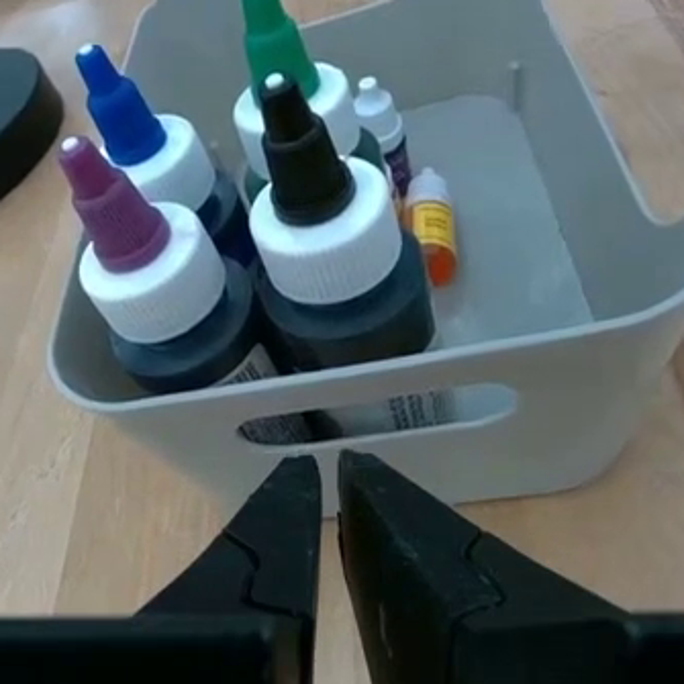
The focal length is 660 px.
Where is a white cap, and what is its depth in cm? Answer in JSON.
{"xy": [154, 299], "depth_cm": 12.9}
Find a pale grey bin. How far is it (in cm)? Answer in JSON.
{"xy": [584, 276], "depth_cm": 20.5}
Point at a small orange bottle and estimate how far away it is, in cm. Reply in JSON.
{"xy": [429, 203], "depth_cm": 23.1}
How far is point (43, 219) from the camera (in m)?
0.337
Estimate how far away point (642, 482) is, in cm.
17.1
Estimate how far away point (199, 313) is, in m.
0.135
